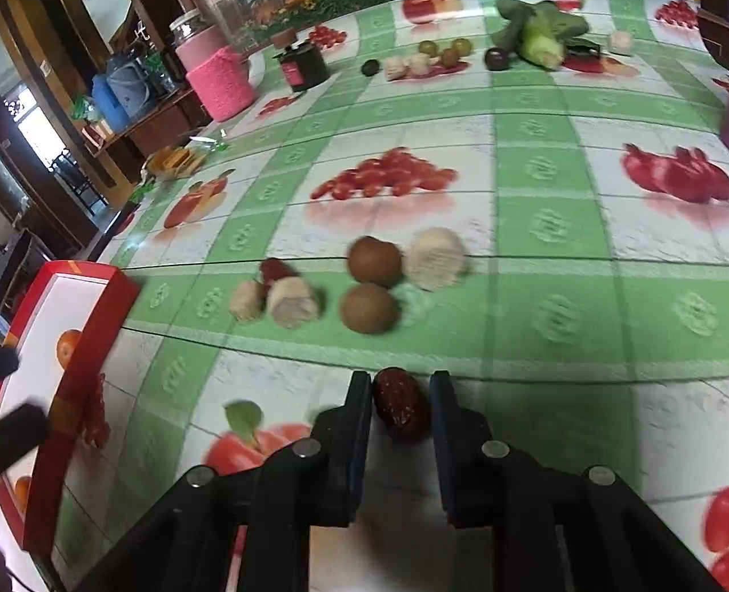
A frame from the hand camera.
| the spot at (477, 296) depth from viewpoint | 144 millimeters. |
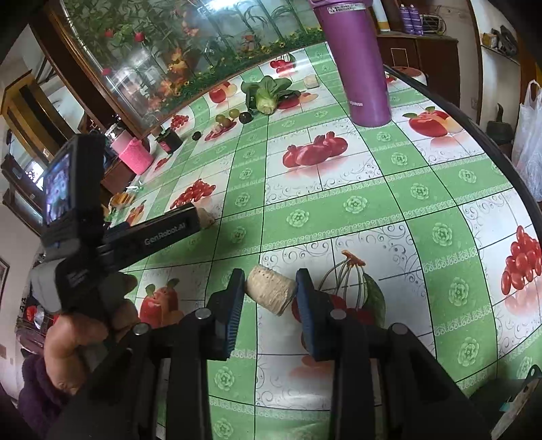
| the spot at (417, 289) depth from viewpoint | 117 millimeters. |
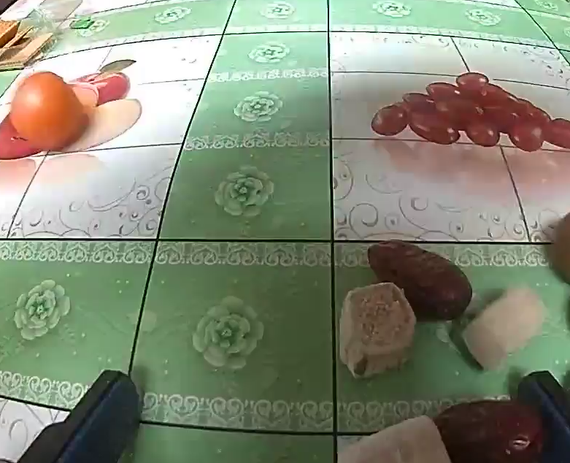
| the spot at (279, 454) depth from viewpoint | 101 millimeters. |
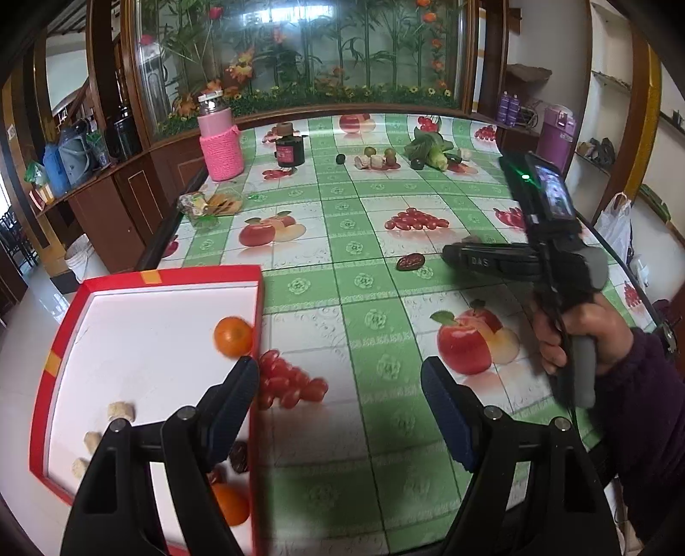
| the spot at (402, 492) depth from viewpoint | 139 millimeters. |
